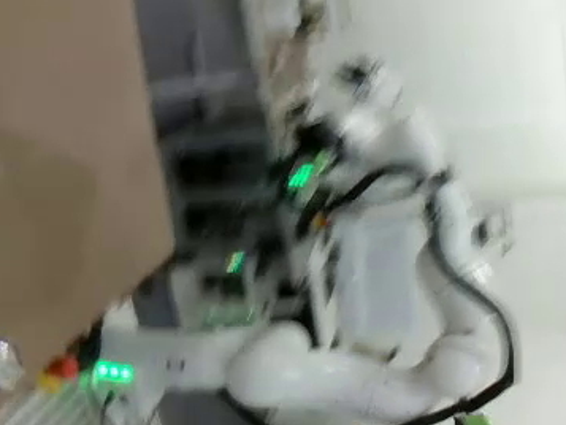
**I need to know if the point at <173, 64> is closer than 4 m to the camera. (yes/no)**
Yes.

**For this image, is the camera closer to the point at <62, 151> or not, when compared with the point at <528, 402>? (yes/no)**
Yes.

**I want the one farther from the camera, the point at <465, 305> or the point at <539, 122>.**
point at <539, 122>

**Estimate how far the point at <465, 305> lies from the point at <451, 7> in the physical scene. Measure in m. No need to be exact. Number only.**
3.5

**What's the camera's distance to the point at <557, 15>, in m? No need to be exact. Number only.**
3.6

**From the camera, how far is the point at <451, 7>, in m? No need to be exact. Number only.**
3.8

